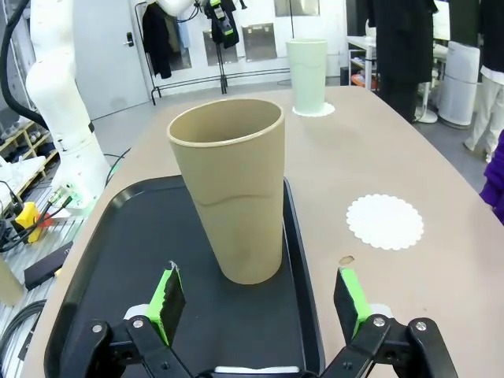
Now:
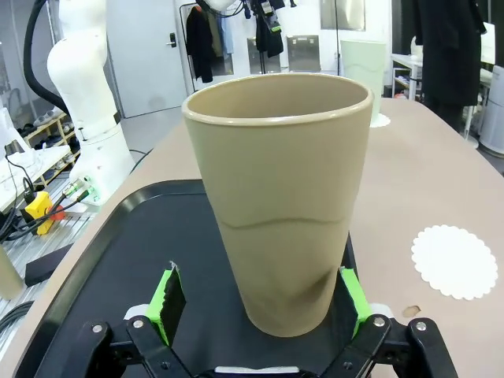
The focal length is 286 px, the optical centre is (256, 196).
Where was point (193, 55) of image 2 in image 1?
[150, 52]
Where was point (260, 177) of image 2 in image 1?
[219, 173]
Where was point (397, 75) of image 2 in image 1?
[353, 56]
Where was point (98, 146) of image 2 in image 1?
[77, 154]
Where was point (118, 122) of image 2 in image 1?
[92, 131]
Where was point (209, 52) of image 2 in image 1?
[166, 48]
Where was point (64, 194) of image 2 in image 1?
[49, 202]
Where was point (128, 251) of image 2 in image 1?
[124, 239]
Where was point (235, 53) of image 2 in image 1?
[191, 47]
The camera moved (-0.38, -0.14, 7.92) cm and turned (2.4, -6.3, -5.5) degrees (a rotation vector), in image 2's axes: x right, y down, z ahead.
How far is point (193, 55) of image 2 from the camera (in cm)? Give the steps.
In image 1: (150, 52)
Lens distortion: too large to triangulate
Depth ≈ 333.2 cm
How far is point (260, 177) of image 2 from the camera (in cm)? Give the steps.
In image 1: (219, 173)
Lens distortion: small
Without the rotation = (219, 173) rotated by (-2.4, 6.3, 5.5) degrees = (252, 183)
Disparity in x = 252 - 260 = -8 px, too small to triangulate
Depth ≈ 10.4 cm
